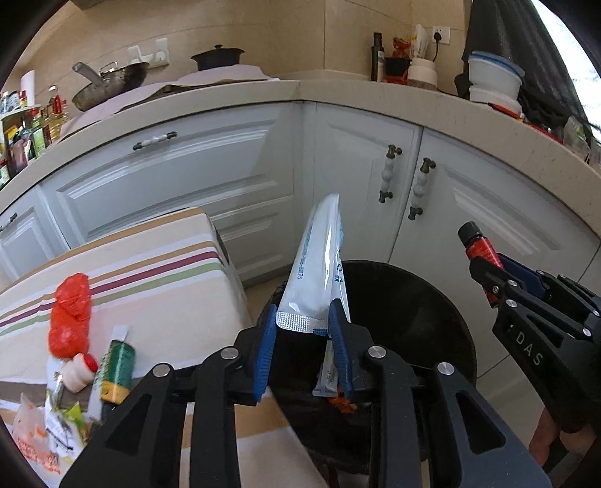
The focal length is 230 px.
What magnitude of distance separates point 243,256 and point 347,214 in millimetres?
414

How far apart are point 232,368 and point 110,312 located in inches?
7.62

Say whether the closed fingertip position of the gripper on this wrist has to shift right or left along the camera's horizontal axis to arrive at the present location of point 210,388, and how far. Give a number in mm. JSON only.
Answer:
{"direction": "left", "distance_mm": 29}

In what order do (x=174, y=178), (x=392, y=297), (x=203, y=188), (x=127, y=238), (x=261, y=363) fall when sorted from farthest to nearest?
(x=203, y=188)
(x=174, y=178)
(x=392, y=297)
(x=127, y=238)
(x=261, y=363)

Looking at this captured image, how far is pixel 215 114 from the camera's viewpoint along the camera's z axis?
475 mm

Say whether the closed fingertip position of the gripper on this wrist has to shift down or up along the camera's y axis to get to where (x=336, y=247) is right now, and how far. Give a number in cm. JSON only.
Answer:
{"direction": "up", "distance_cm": 3.8}

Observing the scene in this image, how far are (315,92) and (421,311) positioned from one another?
0.535 metres

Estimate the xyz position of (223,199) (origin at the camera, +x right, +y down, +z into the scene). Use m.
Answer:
(-0.239, -0.156, 0.643)

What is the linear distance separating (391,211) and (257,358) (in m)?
0.434

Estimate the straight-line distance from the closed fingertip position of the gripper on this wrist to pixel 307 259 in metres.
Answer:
0.031

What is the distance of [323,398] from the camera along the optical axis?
1.065 ft

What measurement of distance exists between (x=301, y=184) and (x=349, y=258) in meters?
0.293

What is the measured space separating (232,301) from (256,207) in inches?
22.28

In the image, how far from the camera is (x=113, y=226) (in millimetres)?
488

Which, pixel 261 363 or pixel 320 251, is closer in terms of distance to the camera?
pixel 261 363

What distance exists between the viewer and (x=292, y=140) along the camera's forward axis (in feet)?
2.057

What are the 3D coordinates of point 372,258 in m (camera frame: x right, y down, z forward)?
(0.170, 0.015, 0.551)

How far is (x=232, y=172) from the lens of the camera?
60.5 cm

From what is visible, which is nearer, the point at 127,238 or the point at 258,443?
the point at 258,443

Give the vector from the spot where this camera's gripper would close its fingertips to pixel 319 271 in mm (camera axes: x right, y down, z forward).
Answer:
(9, -24, 1)

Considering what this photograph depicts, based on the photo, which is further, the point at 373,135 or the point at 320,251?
the point at 373,135

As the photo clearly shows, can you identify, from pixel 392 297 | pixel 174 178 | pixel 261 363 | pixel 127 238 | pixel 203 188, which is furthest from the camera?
pixel 203 188

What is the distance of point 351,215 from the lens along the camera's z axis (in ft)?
1.873

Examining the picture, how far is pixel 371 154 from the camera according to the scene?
0.434m

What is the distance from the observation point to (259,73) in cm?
54.0

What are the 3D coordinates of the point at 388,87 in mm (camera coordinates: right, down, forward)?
(143, -278, 296)

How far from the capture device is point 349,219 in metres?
0.583
